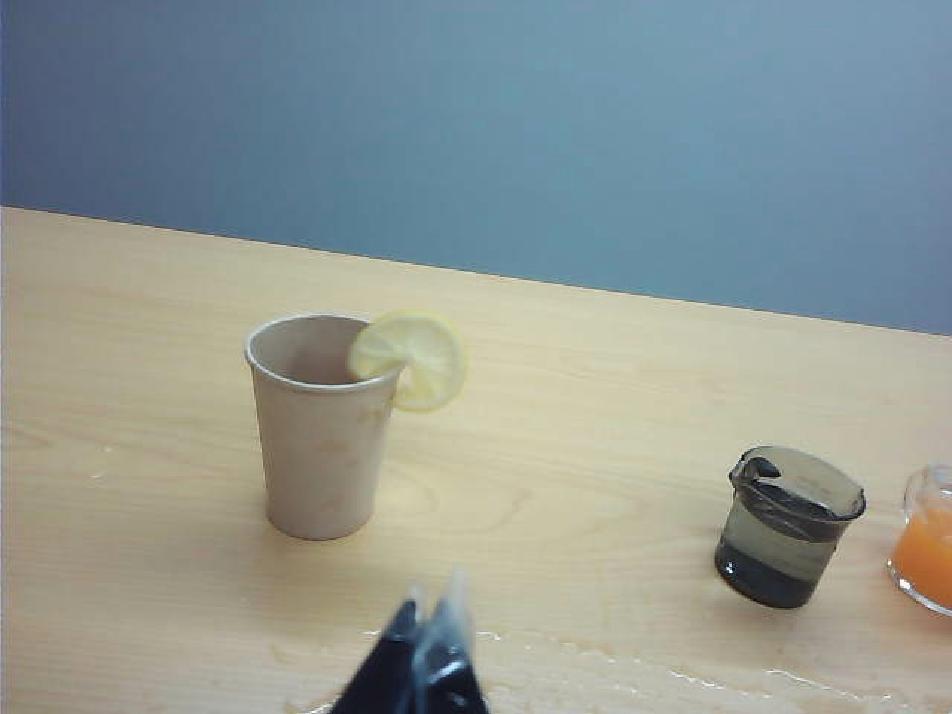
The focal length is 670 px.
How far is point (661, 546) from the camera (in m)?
0.368
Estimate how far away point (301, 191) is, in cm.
68.5
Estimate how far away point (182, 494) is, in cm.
34.7
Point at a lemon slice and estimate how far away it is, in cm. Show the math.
Position in the image: (414, 341)
Edges: (370, 326), (458, 391)
Span in the image = √((458 - 370)² + (391 - 326)²) = 109 px
Actual span ≈ 5.2 cm
Distance from the camera = focal length × actual span / span in the image = 670 × 5.2 / 109 = 32.0 cm
